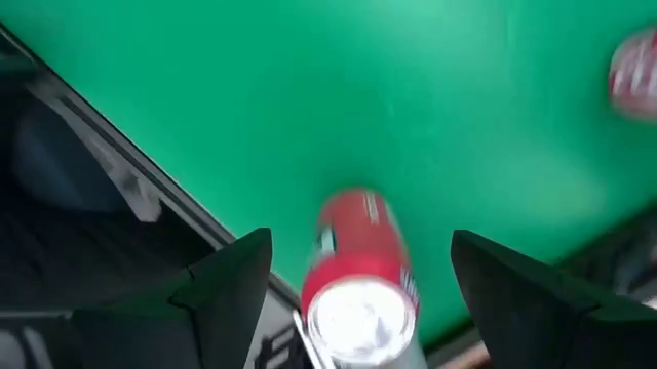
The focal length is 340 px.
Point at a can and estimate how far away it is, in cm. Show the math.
Position in the image: (359, 292)
Edge pixels: (303, 287), (411, 275)
Size in the image = √((411 - 303)² + (287 - 275)²) = 109 px
Actual size ≈ 5.6 cm
Depth = focal length · actual size / size in the image = 340 · 5.6 / 109 = 17.5 cm
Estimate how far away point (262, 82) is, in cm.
23.6
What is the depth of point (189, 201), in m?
0.263
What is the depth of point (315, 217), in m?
0.269
